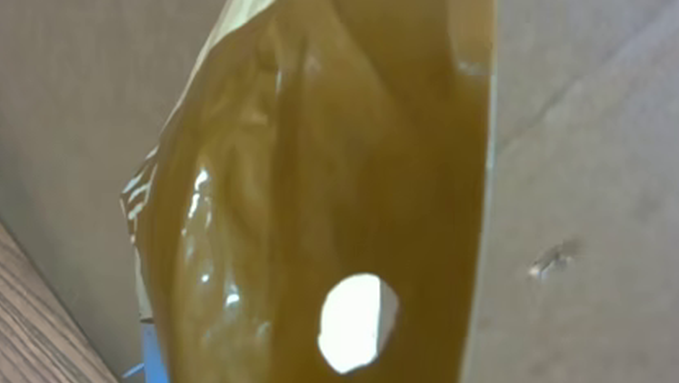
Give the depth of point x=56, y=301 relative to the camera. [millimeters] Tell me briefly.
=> About 300 mm from the camera.
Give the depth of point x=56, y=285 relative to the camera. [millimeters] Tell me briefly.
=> About 310 mm from the camera.
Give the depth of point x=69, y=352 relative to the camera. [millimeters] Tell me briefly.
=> About 283 mm from the camera.
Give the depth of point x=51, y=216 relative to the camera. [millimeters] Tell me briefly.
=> About 318 mm from the camera.
